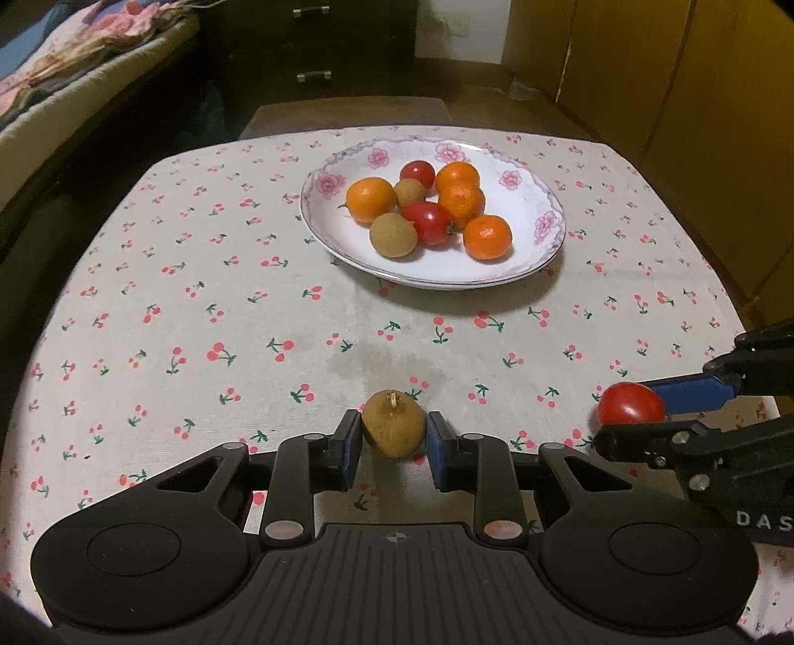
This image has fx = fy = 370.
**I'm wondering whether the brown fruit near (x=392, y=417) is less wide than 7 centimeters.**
Yes

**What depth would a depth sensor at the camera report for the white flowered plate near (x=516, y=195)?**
27.9 centimeters

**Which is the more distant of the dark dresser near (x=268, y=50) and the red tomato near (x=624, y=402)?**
The dark dresser

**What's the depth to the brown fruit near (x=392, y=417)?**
14.7 centimeters

